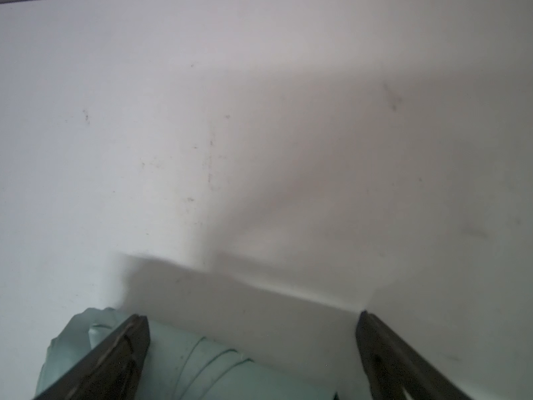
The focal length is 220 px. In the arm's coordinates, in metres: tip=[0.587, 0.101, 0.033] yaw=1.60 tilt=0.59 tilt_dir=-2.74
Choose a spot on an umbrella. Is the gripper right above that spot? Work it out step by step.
Umbrella: at (207, 367)
Spot straight below the gripper: (259, 310)
Gap right in the image ≈ -0.017 m
Gap up in the image ≈ -0.014 m
Image right, in the arm's axes = (cos(yaw), sin(yaw)) = (cos(1.60), sin(1.60)) = (-0.029, 1.000)
Image up, in the arm's axes = (-sin(yaw), cos(yaw)) = (-1.000, -0.029)
Move = gap right × image right + gap up × image up = -0.017 × (-0.029, 1.000) + (-0.014) × (-1.000, -0.029) = (0.014, -0.017) m
Goal = tip + move = (0.587, 0.101) + (0.014, -0.017) = (0.601, 0.084) m
Length of the move = √(0.014² + (-0.017)²) = 0.022 m
Lined up (within 0.02 m)? 0.022 ≥ 0.02, so no
